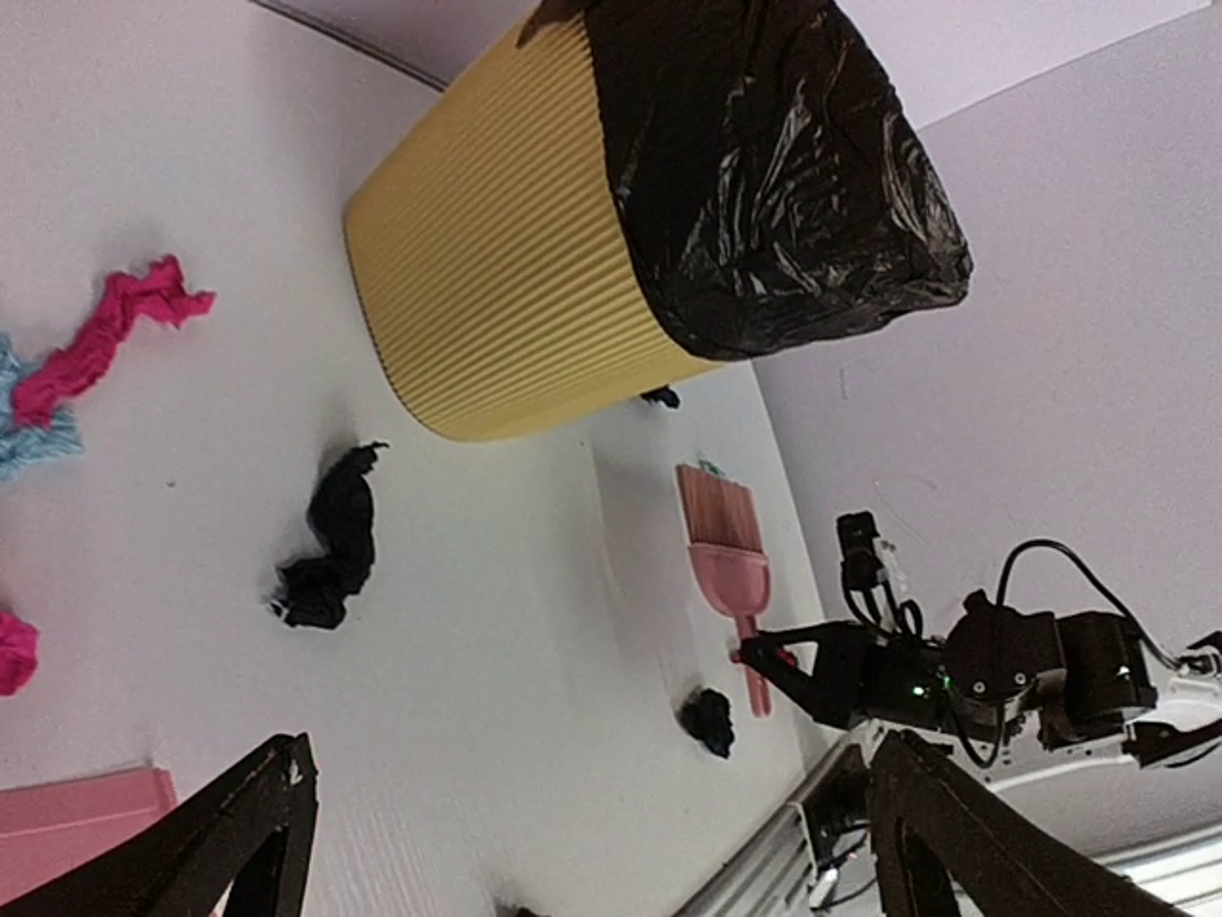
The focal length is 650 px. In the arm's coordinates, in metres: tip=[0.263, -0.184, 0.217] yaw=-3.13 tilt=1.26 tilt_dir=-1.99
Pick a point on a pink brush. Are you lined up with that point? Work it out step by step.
Pink brush: at (726, 545)
Going straight down, the gripper lands at: (168, 765)
Error right in the image ≈ 0.323 m
Error up in the image ≈ 0.204 m
Image right, in the arm's axes = (cos(yaw), sin(yaw)) = (cos(-3.13), sin(-3.13)) = (-1.000, -0.012)
Image up, in the arm's axes = (-sin(yaw), cos(yaw)) = (0.012, -1.000)
Move = error right × image right + error up × image up = 0.323 × (-1.000, -0.012) + 0.204 × (0.012, -1.000) = (-0.321, -0.208) m
New position = tip + move = (0.263, -0.184) + (-0.321, -0.208) = (-0.058, -0.392) m
Distance to move = √((-0.321)² + (-0.208)²) = 0.382 m
Lined up (within 0.02 m)? 0.382 ≥ 0.02, so no
